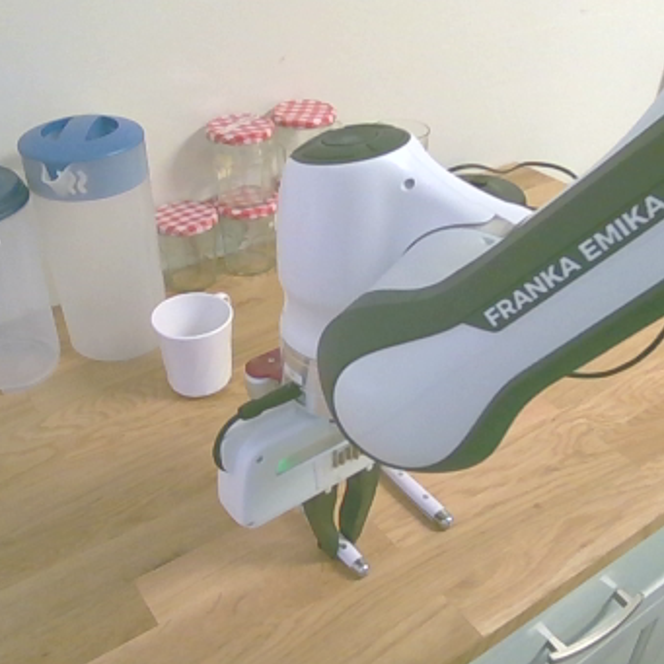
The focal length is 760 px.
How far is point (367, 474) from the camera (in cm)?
58.8
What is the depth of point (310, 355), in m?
0.473
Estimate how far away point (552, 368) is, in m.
0.317
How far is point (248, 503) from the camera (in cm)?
50.4
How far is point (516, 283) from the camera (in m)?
0.305
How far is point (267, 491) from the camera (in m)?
0.511
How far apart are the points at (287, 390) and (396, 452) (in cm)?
15.1
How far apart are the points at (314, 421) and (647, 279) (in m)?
0.262
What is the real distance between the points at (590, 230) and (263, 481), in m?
0.288
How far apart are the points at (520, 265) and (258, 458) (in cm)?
24.2
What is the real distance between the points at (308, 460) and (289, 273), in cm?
14.0
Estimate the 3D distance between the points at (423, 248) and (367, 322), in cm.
7.5
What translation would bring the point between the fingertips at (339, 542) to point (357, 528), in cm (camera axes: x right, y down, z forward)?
1.4, -1.4, -1.3
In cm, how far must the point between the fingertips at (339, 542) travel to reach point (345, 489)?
5.2
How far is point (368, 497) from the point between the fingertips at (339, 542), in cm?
5.5
